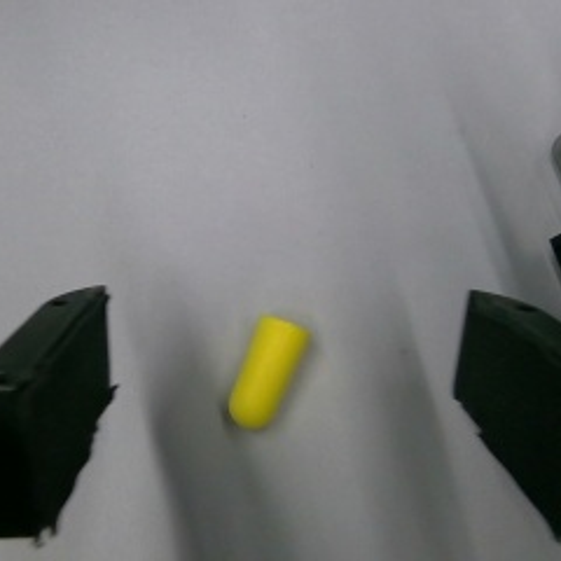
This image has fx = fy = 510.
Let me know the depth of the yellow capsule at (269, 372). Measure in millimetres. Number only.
109
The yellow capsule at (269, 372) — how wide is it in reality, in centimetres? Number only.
1.1
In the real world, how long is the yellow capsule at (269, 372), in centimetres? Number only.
2.4
